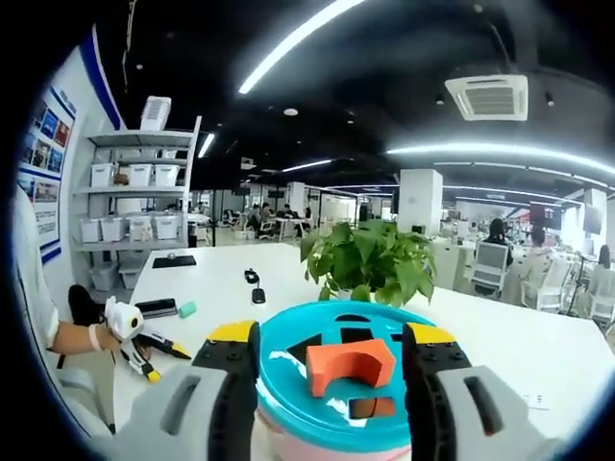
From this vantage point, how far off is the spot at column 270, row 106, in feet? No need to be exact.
9
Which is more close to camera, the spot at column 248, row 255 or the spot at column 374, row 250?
spot at column 374, row 250
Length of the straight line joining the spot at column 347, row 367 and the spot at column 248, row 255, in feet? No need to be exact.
4
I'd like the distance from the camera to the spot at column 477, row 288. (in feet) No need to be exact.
7
